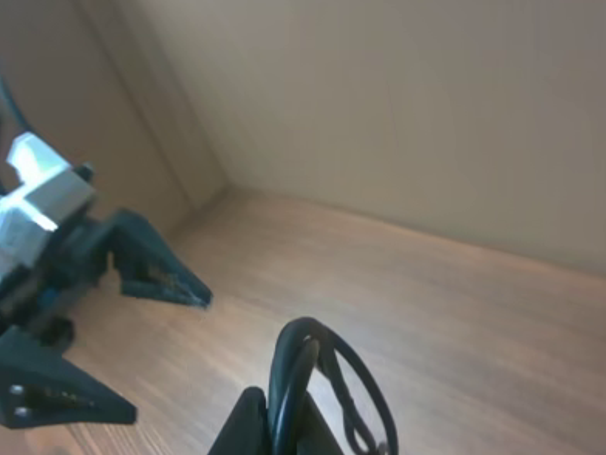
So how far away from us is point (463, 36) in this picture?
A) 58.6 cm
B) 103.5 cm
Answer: A
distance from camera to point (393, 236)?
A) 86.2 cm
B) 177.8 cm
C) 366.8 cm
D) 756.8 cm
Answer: A
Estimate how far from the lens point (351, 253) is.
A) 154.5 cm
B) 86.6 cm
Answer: B
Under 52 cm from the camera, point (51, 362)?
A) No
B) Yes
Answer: B
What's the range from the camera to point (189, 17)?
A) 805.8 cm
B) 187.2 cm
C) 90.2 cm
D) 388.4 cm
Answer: C
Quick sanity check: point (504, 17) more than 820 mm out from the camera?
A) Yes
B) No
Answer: B
